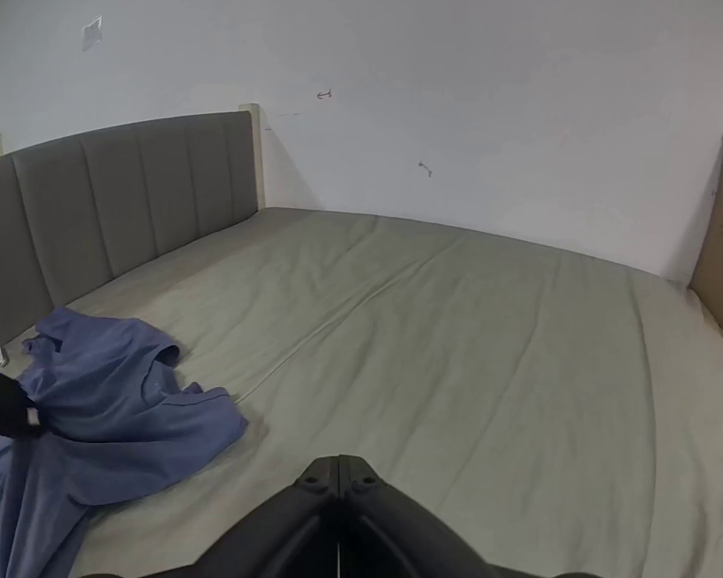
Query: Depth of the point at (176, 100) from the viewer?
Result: Approximately 117.0 cm.
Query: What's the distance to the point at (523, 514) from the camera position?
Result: Approximately 25.4 cm.
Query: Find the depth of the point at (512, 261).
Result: Approximately 80.2 cm.
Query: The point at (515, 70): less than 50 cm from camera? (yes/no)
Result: No.
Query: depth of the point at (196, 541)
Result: Approximately 21.8 cm.
